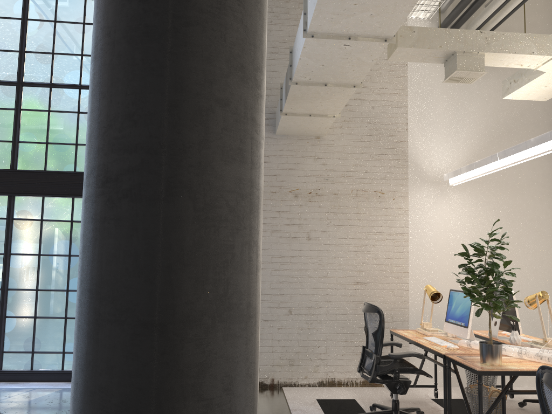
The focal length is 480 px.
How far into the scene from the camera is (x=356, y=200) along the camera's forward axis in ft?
19.2

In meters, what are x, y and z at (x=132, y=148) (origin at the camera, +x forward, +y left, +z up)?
(1.21, 0.36, 0.17)

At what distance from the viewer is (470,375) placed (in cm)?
498

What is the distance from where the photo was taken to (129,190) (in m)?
1.20

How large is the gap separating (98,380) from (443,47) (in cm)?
345

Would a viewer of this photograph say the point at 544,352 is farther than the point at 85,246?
Yes

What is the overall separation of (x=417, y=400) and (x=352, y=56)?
369 cm

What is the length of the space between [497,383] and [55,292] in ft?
17.9

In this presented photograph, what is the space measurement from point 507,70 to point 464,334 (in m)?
3.76

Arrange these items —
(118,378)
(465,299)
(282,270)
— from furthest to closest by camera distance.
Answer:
1. (282,270)
2. (465,299)
3. (118,378)

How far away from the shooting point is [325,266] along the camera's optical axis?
5755 mm

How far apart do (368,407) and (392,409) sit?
1.92 feet

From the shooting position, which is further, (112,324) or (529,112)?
(529,112)

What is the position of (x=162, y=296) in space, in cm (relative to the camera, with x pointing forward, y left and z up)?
(117, 28, -20)

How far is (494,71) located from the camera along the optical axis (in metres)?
6.17

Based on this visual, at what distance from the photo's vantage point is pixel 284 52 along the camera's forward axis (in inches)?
235

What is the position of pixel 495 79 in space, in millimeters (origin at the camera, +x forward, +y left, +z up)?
(6160, -2824, 1738)

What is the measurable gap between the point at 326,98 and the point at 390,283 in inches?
98.2

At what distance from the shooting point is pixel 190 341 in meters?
1.18

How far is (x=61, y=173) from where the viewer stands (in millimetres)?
5857

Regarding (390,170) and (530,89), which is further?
(390,170)

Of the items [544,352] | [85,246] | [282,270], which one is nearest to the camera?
[85,246]

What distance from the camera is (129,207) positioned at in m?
1.20
